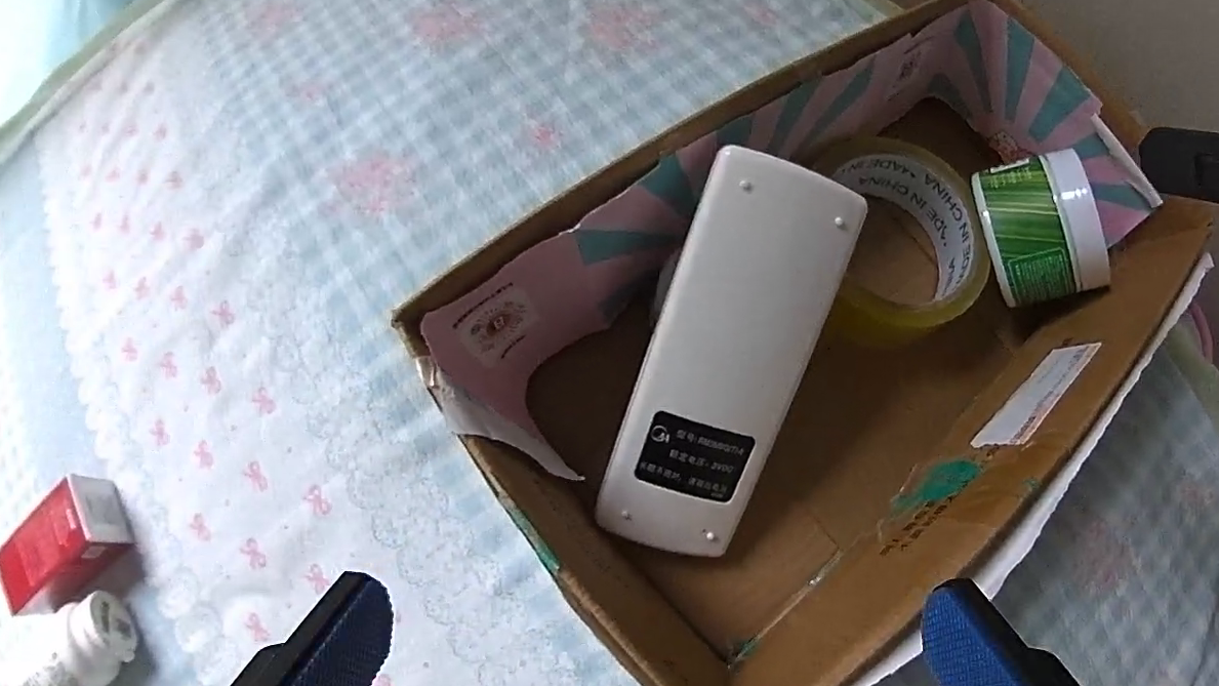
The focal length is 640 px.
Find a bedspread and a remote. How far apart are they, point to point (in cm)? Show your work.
Bedspread: at (271, 205), depth ~ 29.7 cm
Remote: at (727, 349), depth ~ 22.1 cm
Difference across the image ~ 26.1 cm
Depth difference = 29.7 - 22.1 = 7.6 cm
Straight-line distance = sqrt(difference across the image**2 + depth difference**2) = sqrt(26.1**2 + 7.6**2) = 27.2 cm
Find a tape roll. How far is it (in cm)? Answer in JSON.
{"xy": [917, 236], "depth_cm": 30.1}
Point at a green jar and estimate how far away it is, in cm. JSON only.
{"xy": [1045, 241], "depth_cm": 23.4}
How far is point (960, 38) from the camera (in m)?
0.262
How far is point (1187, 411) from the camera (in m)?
0.278
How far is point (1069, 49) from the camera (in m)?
0.219
